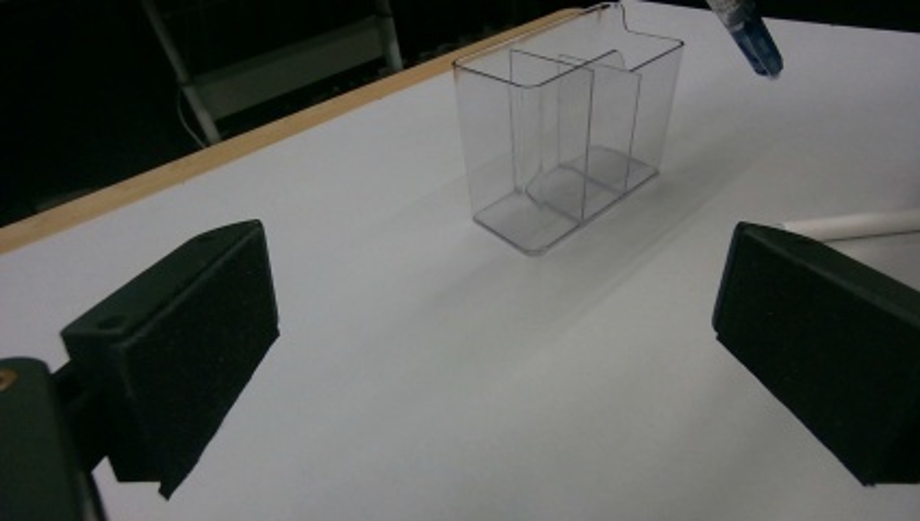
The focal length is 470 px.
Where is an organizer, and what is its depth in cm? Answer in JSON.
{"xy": [563, 92], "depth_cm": 22.4}
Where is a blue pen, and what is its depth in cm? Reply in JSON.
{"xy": [764, 48], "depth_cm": 19.2}
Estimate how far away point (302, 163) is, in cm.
40.4
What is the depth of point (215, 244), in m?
0.080
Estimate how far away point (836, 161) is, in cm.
31.4
